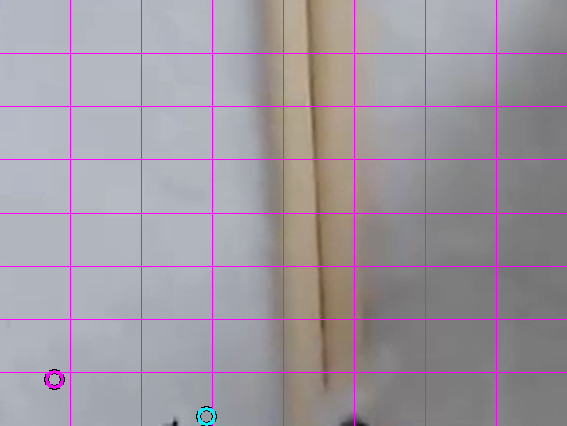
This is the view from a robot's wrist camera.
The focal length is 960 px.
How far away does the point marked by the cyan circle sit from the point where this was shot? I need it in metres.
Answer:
0.148
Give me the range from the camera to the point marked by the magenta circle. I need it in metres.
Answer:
0.148
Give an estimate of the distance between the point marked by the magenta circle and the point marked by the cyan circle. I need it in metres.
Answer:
0.024
